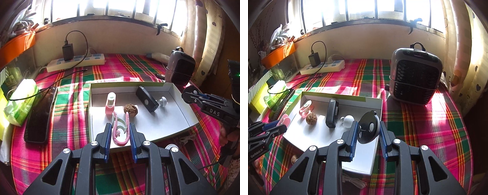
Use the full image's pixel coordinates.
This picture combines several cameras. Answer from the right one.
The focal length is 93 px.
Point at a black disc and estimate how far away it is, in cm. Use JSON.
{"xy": [368, 127], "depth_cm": 10.5}
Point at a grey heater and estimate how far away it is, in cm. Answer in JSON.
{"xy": [415, 76], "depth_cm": 16.4}
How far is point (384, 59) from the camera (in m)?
0.44
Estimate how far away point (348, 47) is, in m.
0.42
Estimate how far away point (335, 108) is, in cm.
19.4
